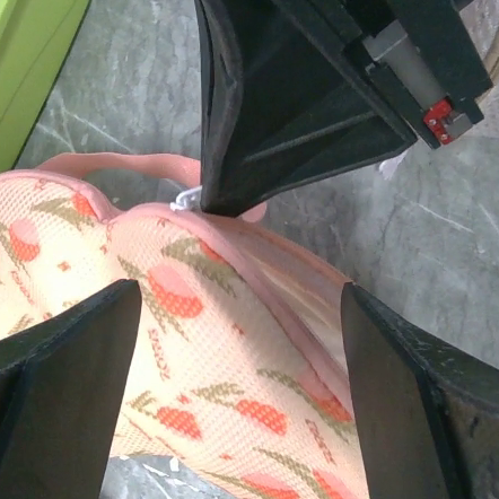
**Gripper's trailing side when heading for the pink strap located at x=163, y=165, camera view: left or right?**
right

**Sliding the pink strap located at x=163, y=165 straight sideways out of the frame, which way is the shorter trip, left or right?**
left

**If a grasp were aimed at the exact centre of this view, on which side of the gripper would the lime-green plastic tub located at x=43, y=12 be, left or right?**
left

